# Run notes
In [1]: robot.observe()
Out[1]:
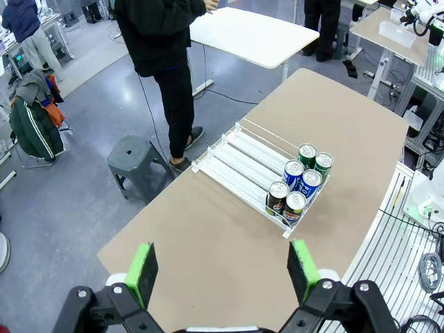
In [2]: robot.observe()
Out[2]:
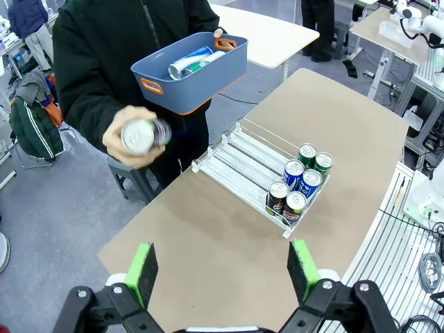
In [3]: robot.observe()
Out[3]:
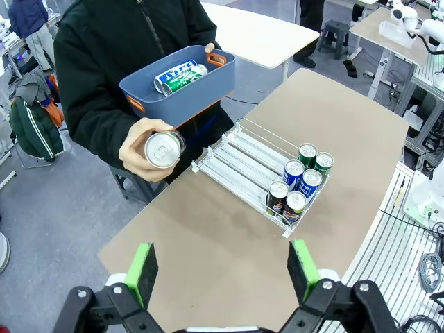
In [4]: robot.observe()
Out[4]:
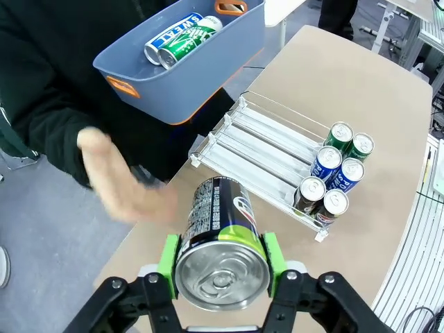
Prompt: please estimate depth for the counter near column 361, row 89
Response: 2.3 feet

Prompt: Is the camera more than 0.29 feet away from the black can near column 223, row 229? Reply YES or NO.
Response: YES

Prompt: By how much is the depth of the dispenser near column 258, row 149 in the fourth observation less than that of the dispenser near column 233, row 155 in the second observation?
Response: 0.6 feet

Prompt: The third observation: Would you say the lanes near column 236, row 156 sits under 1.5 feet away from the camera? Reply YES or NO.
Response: NO

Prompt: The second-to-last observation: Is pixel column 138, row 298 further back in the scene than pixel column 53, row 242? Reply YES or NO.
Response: NO

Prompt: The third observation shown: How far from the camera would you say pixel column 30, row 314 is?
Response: 4.0 feet

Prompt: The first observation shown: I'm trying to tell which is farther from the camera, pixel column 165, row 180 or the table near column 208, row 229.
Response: Pixel column 165, row 180

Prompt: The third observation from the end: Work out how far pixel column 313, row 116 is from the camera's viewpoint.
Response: 3.0 feet

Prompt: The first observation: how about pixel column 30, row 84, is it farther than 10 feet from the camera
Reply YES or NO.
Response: NO

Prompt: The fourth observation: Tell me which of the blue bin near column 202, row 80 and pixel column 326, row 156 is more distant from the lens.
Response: Pixel column 326, row 156

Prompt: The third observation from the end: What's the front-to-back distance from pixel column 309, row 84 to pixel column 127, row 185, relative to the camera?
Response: 2.6 feet

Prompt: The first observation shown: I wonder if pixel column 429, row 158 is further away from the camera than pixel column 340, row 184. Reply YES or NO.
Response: YES

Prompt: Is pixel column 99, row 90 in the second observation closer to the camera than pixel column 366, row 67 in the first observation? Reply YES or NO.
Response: YES

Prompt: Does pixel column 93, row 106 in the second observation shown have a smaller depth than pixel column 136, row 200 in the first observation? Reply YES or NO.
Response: YES

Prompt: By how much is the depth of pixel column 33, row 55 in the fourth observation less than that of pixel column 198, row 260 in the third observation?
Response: 1.0 feet

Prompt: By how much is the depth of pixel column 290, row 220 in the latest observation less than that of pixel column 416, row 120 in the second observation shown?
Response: 3.8 feet

